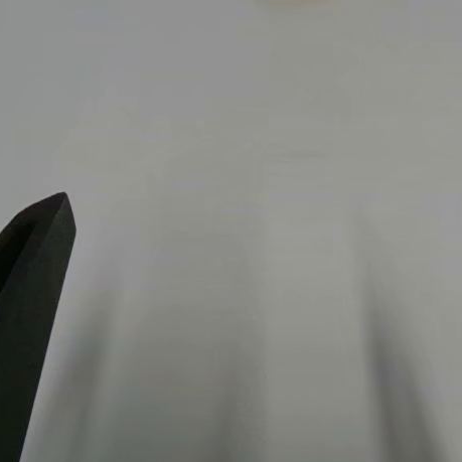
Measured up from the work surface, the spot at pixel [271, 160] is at zero centimetres.
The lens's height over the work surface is eighteen centimetres.
